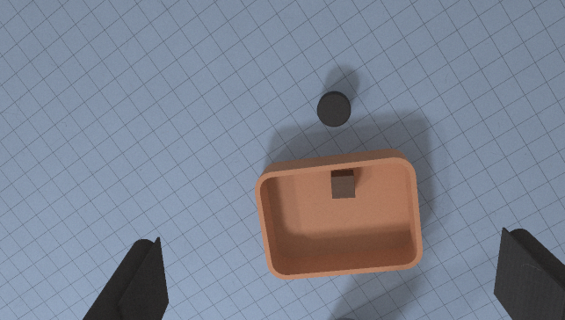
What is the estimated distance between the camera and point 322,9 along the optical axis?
1.328 ft

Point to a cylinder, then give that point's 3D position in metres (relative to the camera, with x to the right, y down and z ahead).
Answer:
(334, 109), at (0.048, -0.047, 0.399)

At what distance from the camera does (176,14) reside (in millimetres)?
422

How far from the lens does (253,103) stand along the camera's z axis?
0.433 m

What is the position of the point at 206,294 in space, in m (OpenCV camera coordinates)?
(-0.084, 0.150, 0.489)

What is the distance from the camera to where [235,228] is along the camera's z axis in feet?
1.529

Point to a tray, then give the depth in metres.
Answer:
(339,226), 0.448 metres

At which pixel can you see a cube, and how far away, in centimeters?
(343, 184), 41.5 centimeters

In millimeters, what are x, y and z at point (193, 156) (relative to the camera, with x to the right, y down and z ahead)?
(-92, -3, 453)

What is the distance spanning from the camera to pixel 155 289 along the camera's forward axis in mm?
122

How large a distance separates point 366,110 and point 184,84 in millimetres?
183

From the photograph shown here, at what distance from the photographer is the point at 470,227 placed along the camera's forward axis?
43.5cm

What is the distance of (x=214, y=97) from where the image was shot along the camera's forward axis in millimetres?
436

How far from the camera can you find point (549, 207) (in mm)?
421
